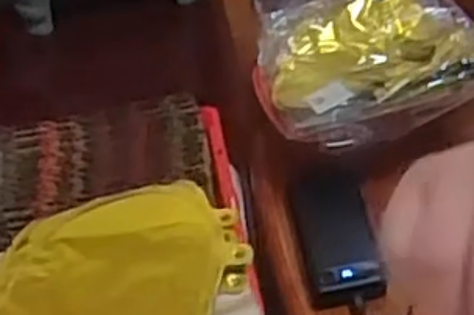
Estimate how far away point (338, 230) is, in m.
0.889
